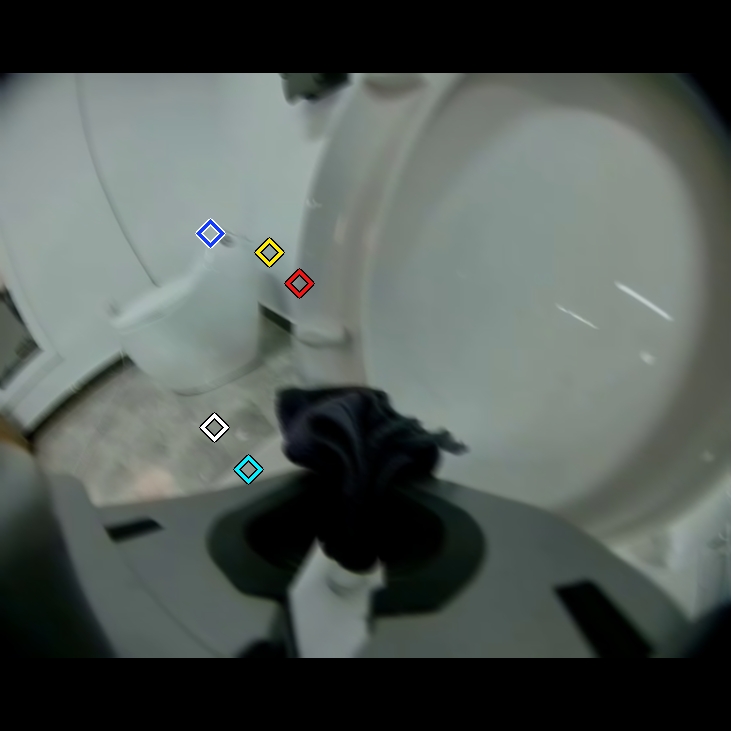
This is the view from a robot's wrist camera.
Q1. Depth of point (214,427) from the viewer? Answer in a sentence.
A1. It's roughly 61.9 centimeters from the lens.

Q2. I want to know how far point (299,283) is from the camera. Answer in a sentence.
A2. It's about 13.7 centimeters away.

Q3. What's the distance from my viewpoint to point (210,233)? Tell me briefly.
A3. Maybe 53.0 centimeters.

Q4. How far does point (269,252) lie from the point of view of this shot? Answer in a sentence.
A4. It's roughly 83.1 centimeters from the lens.

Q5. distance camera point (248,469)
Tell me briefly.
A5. Close to 15.3 centimeters.

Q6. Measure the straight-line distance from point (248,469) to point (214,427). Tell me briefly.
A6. About 67.9 centimeters.

